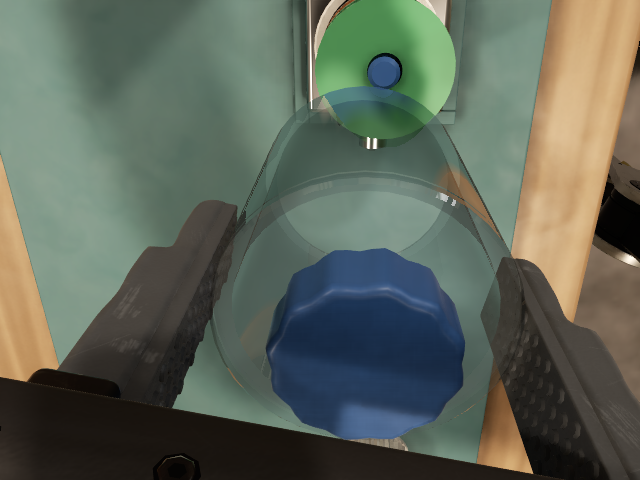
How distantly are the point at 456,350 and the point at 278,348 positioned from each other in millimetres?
35

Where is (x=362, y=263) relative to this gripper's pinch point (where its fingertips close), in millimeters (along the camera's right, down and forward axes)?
(-3, -1, -40)

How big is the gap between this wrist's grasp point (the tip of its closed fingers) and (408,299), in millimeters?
48

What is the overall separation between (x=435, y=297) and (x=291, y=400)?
0.037m

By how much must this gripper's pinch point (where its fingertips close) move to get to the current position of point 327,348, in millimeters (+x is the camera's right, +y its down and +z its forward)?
(-10, 15, -42)

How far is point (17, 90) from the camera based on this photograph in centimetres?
32.5

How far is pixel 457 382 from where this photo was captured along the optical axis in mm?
112

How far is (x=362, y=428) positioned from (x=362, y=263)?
0.036 meters

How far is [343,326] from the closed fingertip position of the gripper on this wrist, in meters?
0.047

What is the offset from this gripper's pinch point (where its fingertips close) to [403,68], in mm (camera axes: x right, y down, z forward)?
(19, -70, 54)

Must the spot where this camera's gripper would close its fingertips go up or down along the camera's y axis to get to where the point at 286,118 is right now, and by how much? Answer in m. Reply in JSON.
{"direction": "up", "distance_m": 0.076}

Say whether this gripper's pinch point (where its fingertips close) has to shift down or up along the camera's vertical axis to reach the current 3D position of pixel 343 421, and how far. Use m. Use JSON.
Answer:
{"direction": "down", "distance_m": 0.033}

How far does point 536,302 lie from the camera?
129 millimetres

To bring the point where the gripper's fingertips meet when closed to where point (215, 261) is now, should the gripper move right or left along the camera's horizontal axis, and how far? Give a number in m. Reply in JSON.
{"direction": "left", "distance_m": 0.035}

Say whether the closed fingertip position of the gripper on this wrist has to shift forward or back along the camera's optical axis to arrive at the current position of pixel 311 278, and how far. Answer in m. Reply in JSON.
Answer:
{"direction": "back", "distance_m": 0.038}

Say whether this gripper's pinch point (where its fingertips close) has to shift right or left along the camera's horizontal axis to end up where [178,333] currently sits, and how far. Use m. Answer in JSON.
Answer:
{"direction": "left", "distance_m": 0.037}

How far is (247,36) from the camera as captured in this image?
0.997 ft

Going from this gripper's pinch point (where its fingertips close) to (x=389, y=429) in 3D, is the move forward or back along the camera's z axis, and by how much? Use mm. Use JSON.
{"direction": "back", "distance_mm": 34}

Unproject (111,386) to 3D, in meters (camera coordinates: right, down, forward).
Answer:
(-0.029, 0.021, 0.078)

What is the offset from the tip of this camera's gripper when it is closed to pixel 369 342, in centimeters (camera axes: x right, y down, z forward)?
(-0.2, 1.4, -4.3)
